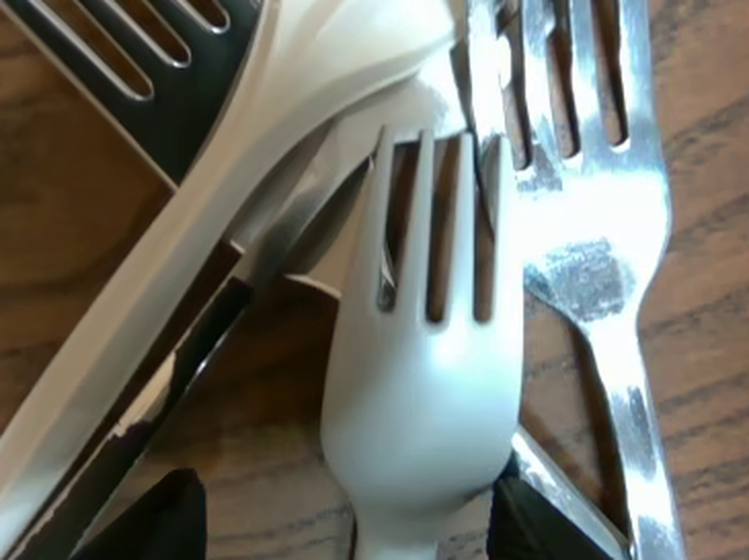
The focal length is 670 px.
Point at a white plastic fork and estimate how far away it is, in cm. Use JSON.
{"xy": [423, 376], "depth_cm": 8.4}
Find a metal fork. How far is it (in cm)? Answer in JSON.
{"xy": [598, 189], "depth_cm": 8.9}
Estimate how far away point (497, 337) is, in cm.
8.4
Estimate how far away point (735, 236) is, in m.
0.09
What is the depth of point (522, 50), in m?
0.09
